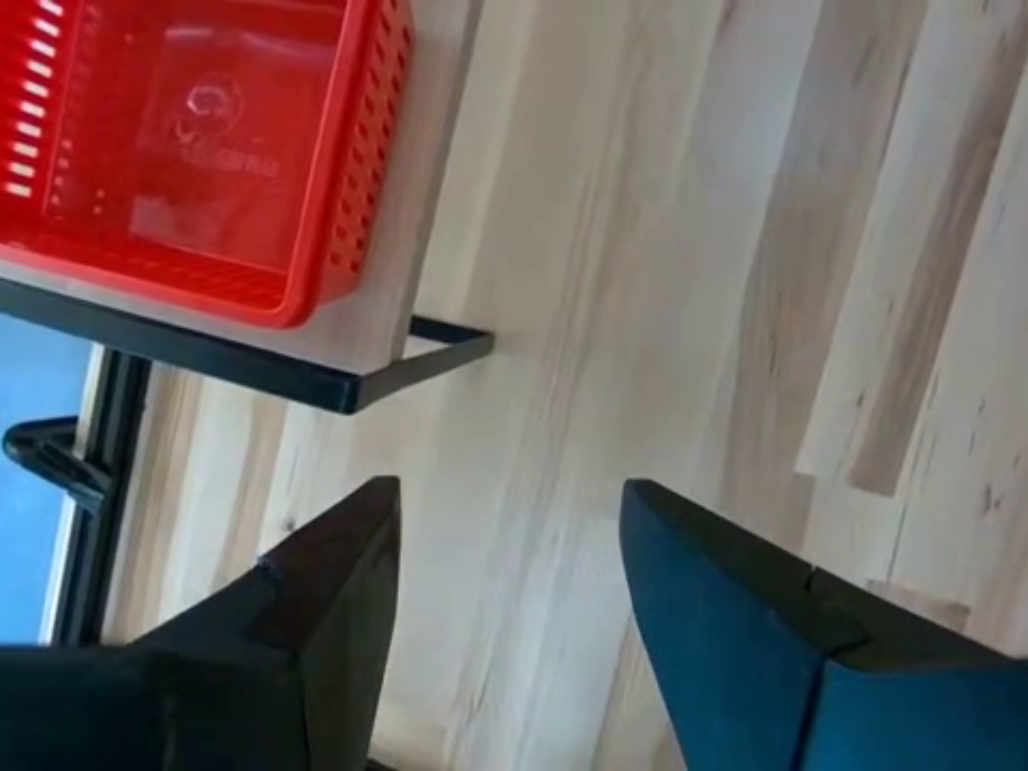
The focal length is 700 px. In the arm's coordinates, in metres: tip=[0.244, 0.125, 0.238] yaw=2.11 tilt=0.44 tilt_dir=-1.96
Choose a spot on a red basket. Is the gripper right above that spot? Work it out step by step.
Red basket: at (125, 142)
Going straight down, the gripper lands at: (620, 428)
Error right in the picture ≈ -0.164 m
Error up in the picture ≈ 0.110 m
Picture right, in the arm's axes = (cos(yaw), sin(yaw)) = (cos(2.11), sin(2.11)) = (-0.513, 0.858)
Picture up, in the arm's axes = (-sin(yaw), cos(yaw)) = (-0.858, -0.513)
Move = error right × picture right + error up × picture up = -0.164 × (-0.513, 0.858) + 0.110 × (-0.858, -0.513) = (-0.010, -0.197) m
Target = tip + move = (0.244, 0.125) + (-0.010, -0.197) = (0.234, -0.072) m
Distance to move = √((-0.010)² + (-0.197)²) = 0.197 m
Lined up (within 0.02 m)? 0.197 ≥ 0.02, so no
